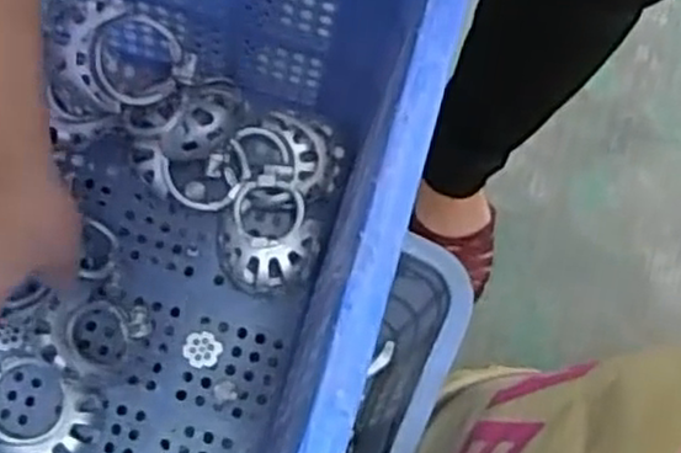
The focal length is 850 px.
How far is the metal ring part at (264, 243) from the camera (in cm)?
60.1
